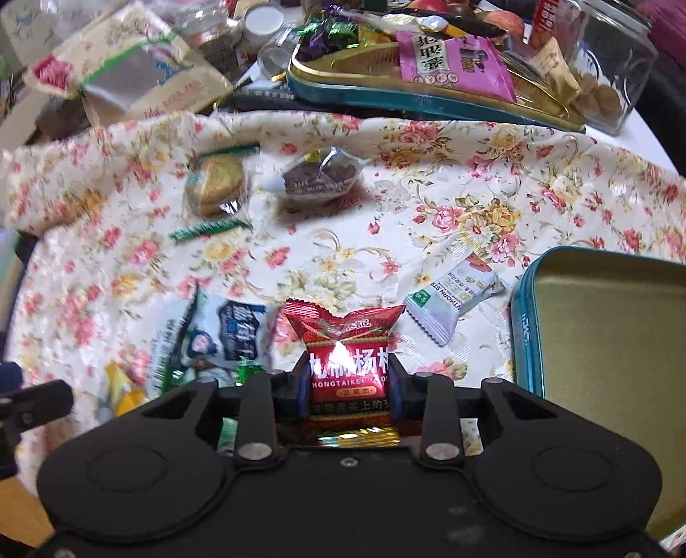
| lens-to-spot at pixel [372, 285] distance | 20 centimeters |
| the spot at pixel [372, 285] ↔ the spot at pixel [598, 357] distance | 17 centimeters |
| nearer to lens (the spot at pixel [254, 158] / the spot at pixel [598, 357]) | The spot at pixel [598, 357] |
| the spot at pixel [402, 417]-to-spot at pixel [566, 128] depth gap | 14 centimeters |
